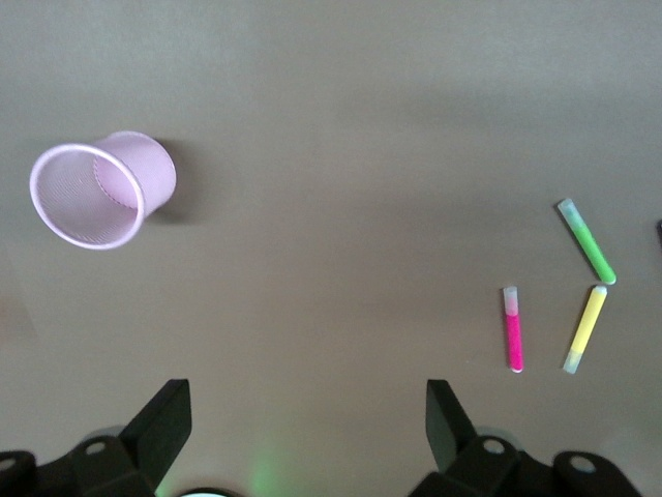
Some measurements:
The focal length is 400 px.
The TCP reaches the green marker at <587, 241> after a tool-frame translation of 30 cm to the right, 5 cm up and 30 cm forward.
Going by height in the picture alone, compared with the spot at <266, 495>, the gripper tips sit higher.
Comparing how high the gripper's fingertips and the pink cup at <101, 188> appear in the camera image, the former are lower.
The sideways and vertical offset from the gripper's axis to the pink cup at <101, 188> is 23 cm to the left and 11 cm up.
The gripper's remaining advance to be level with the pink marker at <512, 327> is 34 cm.
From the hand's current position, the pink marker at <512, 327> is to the right.
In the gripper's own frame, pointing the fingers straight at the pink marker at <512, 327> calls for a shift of 24 cm to the right and 6 cm down.
